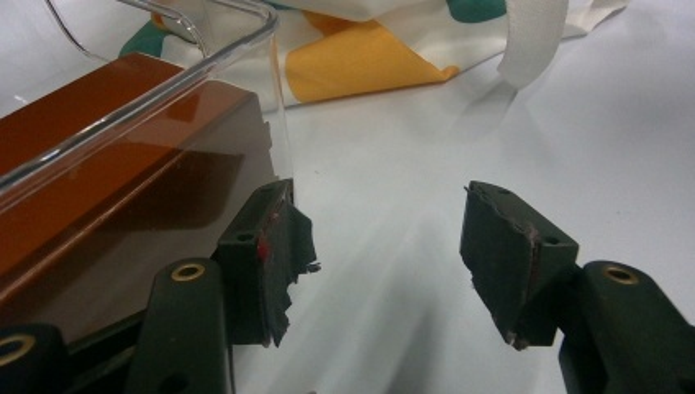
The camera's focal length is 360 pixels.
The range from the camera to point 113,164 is 8 cm.
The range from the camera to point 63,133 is 8 cm.
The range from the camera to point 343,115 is 19 cm.
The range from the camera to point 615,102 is 20 cm.
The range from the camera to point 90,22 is 25 cm.
